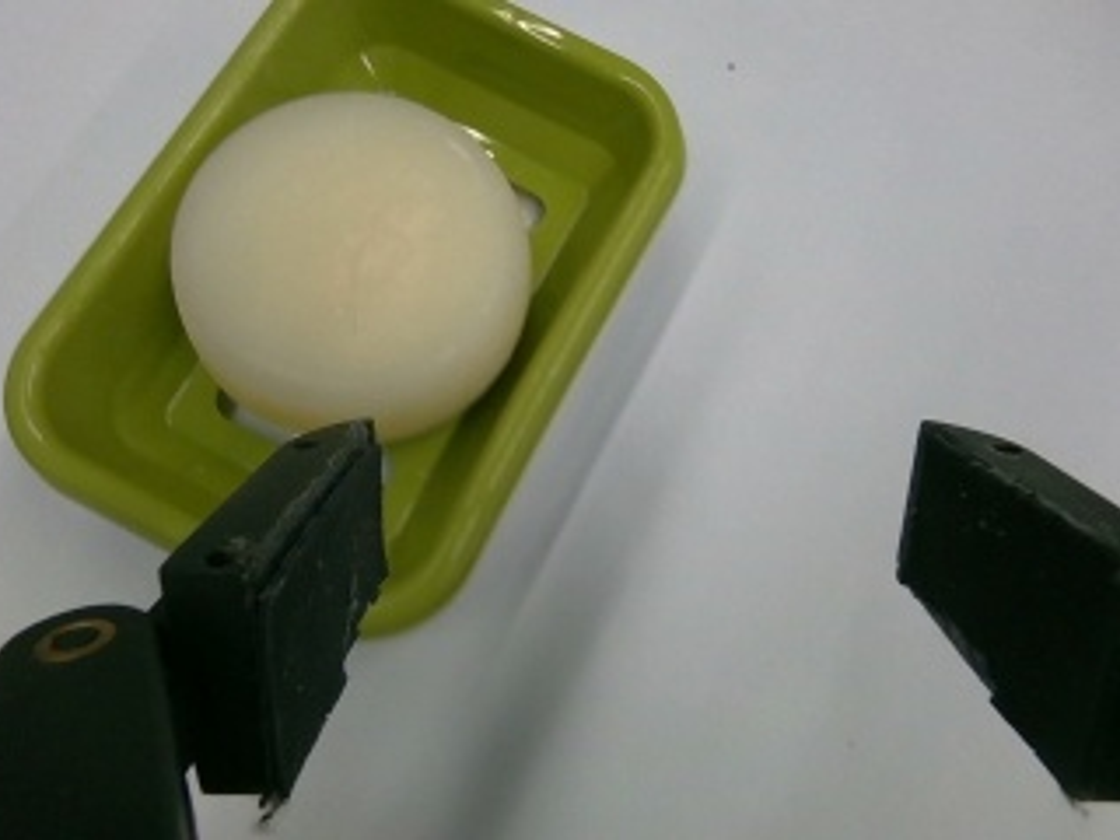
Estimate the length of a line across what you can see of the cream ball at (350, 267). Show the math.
True span ≈ 6.4 cm
Endpoints: (173, 267), (530, 267)
Span in pixels = 530 - 173 = 357 px
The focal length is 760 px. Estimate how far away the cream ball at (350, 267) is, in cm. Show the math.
Distance = focal length × true span / span in pixels = 760 × 6.4 / 357 = 13.6 cm
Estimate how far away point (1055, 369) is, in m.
0.192
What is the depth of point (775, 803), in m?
0.164
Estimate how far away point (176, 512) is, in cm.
13.8
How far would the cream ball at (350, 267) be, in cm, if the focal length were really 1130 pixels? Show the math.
Distance = focal length × true span / span in pixels = 1130 × 6.4 / 357 = 20.3 cm
